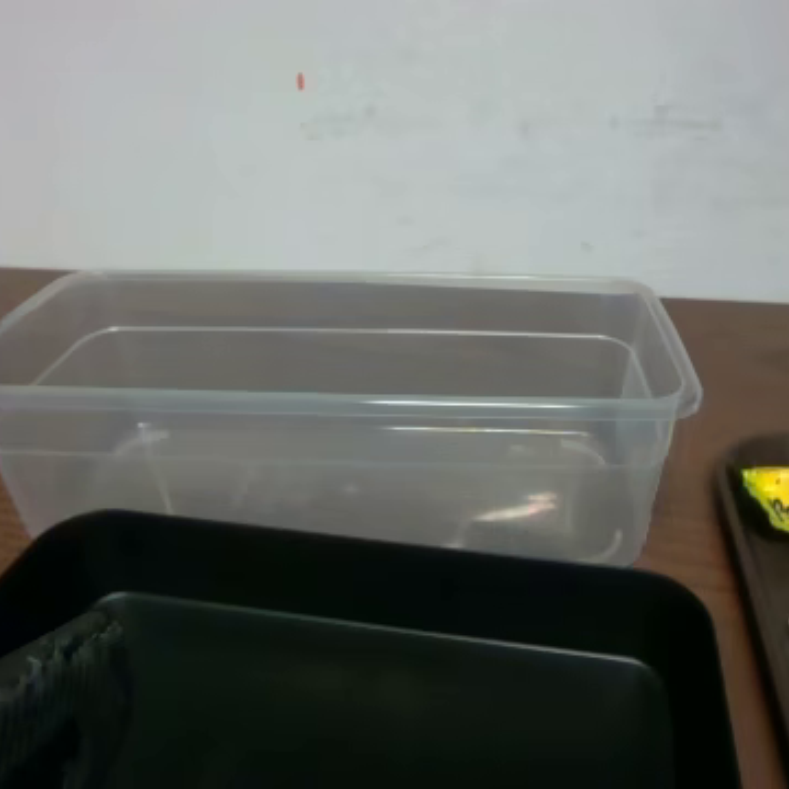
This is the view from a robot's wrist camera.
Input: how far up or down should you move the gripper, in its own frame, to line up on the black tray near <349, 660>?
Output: Down 149 mm.
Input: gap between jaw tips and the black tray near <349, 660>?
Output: 209 mm.
